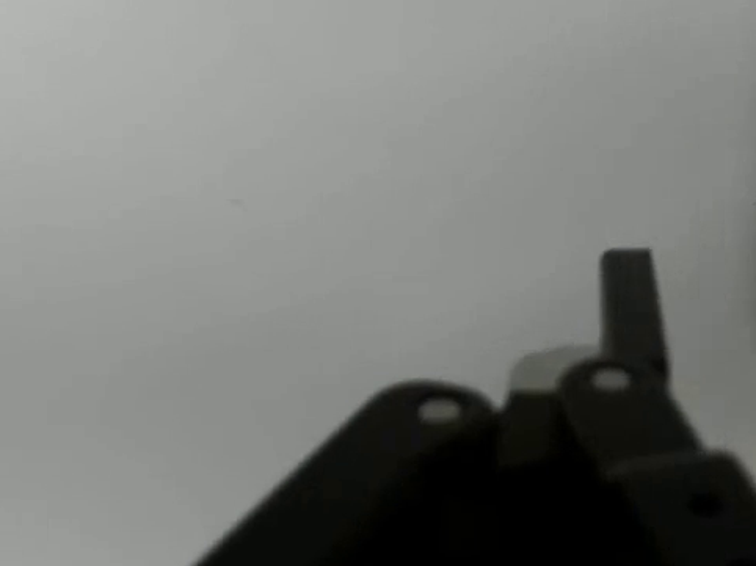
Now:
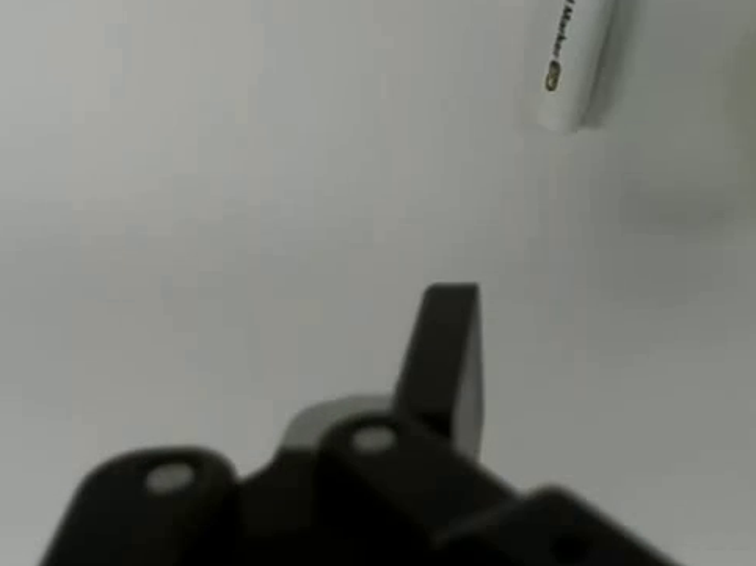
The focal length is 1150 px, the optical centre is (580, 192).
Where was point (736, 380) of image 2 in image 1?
out of view
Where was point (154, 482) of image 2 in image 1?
on the gripper
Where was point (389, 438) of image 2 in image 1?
on the gripper
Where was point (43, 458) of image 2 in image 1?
out of view
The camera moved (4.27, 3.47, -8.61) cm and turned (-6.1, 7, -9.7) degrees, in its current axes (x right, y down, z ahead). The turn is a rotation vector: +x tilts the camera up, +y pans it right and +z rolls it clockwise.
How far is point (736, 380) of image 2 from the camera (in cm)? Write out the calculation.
Match in image 1: out of view, so can't triangulate
Estimated depth ≈ 39.1 cm
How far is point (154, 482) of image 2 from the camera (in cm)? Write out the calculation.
Match in image 1: it moves with the camera, so can't triangulate
Estimated depth ≈ 10.6 cm
